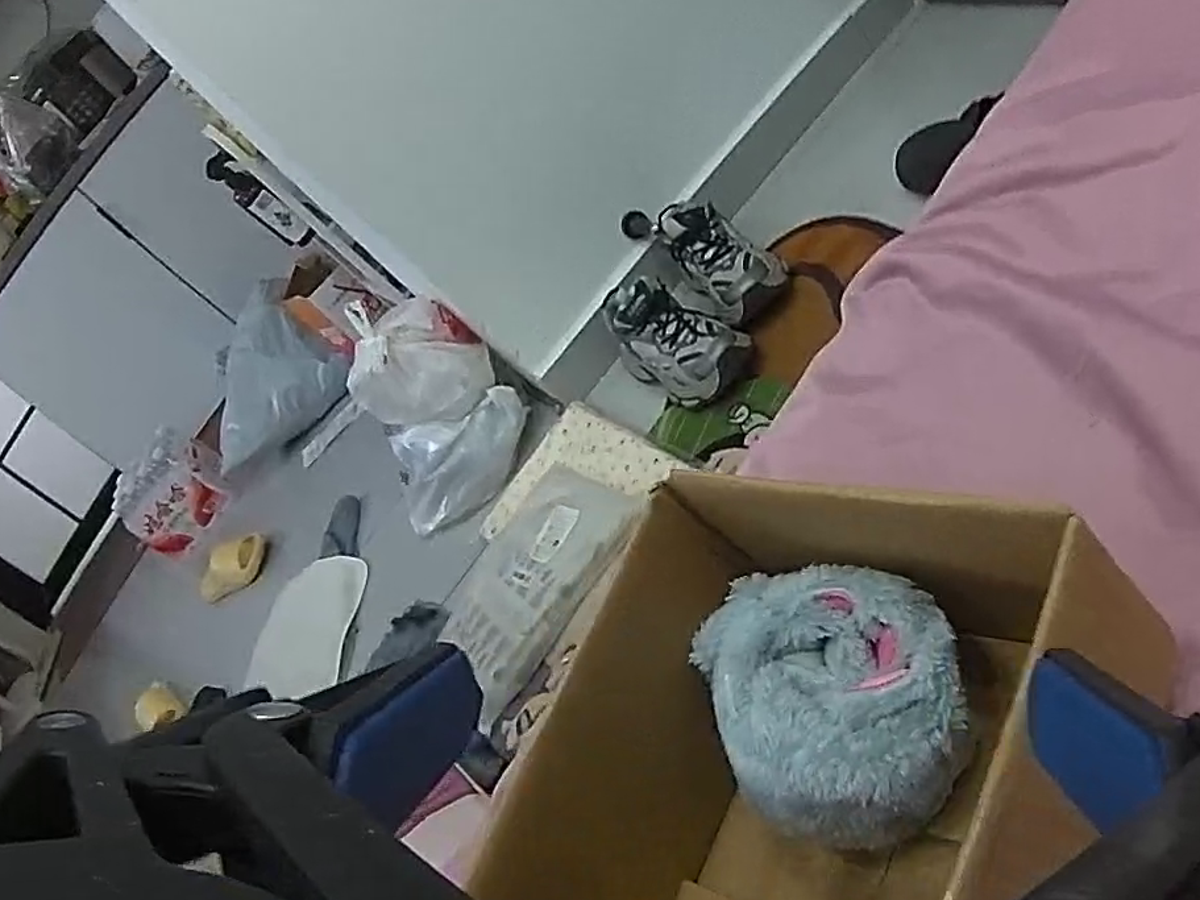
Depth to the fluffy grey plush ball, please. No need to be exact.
Roughly 0.27 metres.
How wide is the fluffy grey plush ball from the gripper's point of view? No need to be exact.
Roughly 0.07 metres.
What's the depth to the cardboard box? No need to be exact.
Roughly 0.31 metres.
